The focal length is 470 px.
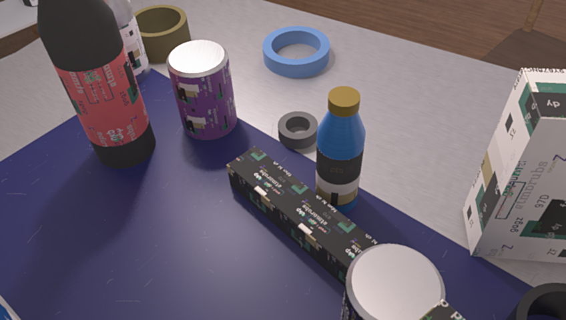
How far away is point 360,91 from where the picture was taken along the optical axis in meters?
0.677

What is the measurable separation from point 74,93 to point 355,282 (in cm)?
35.7

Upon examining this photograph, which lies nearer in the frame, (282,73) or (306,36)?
(282,73)

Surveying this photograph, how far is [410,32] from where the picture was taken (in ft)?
7.750

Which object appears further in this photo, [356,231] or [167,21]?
[167,21]

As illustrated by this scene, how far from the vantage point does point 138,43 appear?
673 millimetres

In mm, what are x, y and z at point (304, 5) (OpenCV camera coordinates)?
(115, -847, 2572)

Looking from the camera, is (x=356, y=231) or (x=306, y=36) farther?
(x=306, y=36)

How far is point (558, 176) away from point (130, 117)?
0.440 metres

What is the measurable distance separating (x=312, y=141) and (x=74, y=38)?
29.6cm

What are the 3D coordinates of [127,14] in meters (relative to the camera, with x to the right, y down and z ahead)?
(-0.211, -0.197, 0.634)

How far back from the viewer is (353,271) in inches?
14.22

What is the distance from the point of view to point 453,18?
2.435m

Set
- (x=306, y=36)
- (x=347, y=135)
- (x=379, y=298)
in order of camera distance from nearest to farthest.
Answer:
1. (x=379, y=298)
2. (x=347, y=135)
3. (x=306, y=36)

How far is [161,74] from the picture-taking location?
0.719 m

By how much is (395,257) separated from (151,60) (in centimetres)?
52.7

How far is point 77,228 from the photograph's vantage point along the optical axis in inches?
20.90

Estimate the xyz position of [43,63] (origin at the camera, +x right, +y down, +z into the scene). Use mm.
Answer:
(-382, -154, 749)

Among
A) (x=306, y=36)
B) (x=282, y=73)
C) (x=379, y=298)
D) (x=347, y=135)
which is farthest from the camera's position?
(x=306, y=36)

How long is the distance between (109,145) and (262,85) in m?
0.242

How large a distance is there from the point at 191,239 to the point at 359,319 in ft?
0.762

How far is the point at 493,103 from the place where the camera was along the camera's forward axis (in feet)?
2.129

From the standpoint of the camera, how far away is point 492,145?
445 mm
